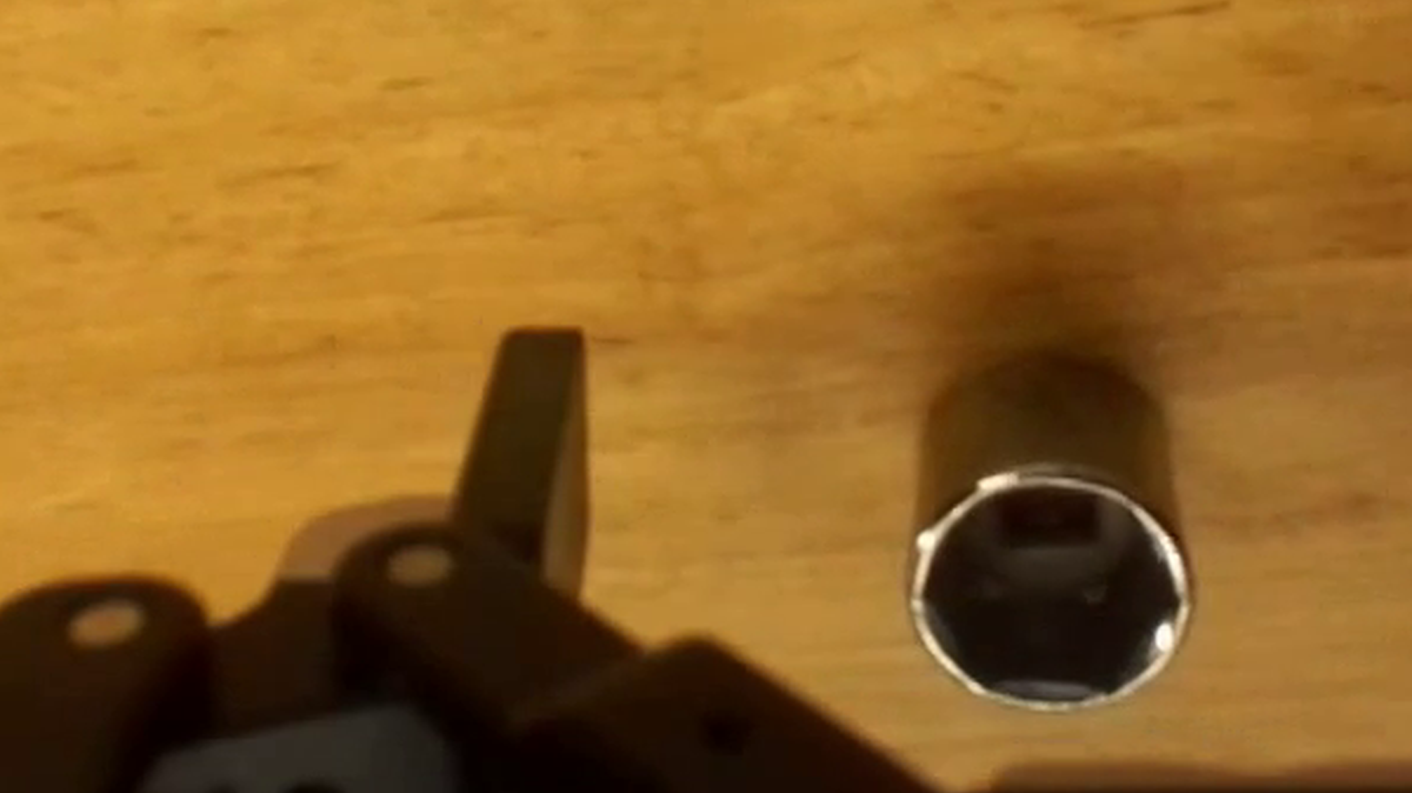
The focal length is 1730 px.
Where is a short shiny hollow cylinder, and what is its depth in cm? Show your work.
Position in the image: (1050, 582)
Edge pixels: (1050, 356), (1050, 709)
Apparent size = 709 - 356 = 353 px
True size: about 3.7 cm
Depth = focal length * true size / apparent size = 1730 * 3.7 / 353 = 18.1 cm
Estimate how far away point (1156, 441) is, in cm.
18.0
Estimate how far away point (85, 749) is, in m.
0.094
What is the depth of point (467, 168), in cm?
18.9
